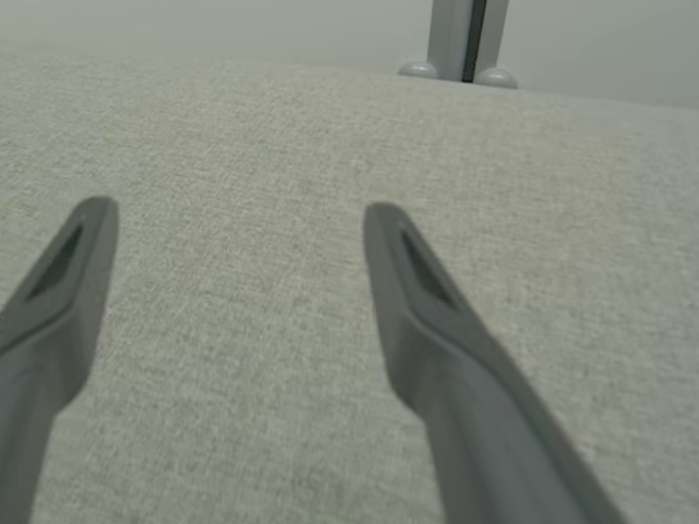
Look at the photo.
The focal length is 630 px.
(1) closest to cam between point (111, 500) and point (666, 73)?
Solution: point (111, 500)
(2) Order point (515, 139) and point (432, 45) by distance to the camera: which is closest?
Solution: point (515, 139)
(3) Is point (353, 383) out past 10 centimeters from the camera? Answer yes or no.
Solution: yes
(4) 10 centimeters — is point (298, 442) closer than that to the camera? Answer yes or no.
Solution: no
(5) I'm wondering how far point (515, 139) is from point (111, 500). In cm, please.
Solution: about 20.6 centimeters
(6) depth from camera for point (670, 520)
In cm, please.
Solution: about 14.7 centimeters
